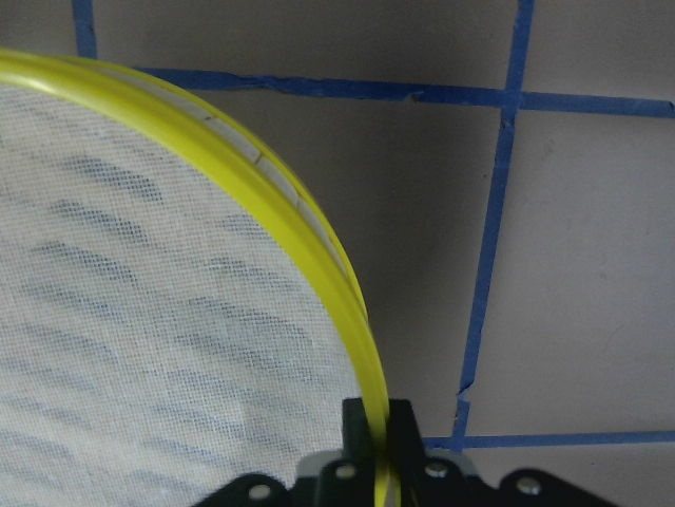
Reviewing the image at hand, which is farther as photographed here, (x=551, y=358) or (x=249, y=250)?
(x=551, y=358)

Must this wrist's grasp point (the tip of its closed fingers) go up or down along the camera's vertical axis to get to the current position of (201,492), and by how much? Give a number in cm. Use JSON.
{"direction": "down", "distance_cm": 2.9}

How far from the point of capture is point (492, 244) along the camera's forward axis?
0.312 metres

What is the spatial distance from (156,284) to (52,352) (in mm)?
46

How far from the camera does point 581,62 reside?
0.934ft

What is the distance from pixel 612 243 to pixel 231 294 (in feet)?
0.885

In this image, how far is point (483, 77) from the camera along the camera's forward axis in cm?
28.2

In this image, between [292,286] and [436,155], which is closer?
[292,286]

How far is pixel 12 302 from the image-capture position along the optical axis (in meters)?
0.160

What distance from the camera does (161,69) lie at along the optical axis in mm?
263

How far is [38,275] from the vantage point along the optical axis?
158 millimetres

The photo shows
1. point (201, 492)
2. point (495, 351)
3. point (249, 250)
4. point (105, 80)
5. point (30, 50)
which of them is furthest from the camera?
point (495, 351)

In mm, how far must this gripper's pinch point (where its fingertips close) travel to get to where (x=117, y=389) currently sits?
90

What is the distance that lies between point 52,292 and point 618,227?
12.52 inches

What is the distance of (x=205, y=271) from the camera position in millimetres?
154

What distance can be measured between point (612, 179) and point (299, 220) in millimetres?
264

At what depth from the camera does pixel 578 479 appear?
0.376 meters

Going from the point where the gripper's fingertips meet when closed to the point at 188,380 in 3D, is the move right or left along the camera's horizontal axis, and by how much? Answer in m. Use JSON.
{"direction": "left", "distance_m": 0.064}

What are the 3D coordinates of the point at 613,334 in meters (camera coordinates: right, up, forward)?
(0.190, -0.056, 0.341)

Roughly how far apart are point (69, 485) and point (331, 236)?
0.439ft

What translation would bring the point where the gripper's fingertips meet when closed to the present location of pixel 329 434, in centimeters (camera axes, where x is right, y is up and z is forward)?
(-1.5, -0.4, 0.6)

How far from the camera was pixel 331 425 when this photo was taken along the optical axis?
0.541 feet

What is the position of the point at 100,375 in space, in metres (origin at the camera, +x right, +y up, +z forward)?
(-0.082, -0.042, 0.168)

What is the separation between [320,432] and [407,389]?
18.1 centimetres

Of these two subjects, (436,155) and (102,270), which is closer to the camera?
(102,270)

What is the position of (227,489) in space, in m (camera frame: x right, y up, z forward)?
(-0.025, -0.052, 0.107)

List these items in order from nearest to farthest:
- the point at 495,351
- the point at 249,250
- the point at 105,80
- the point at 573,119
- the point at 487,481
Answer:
the point at 105,80, the point at 249,250, the point at 573,119, the point at 495,351, the point at 487,481
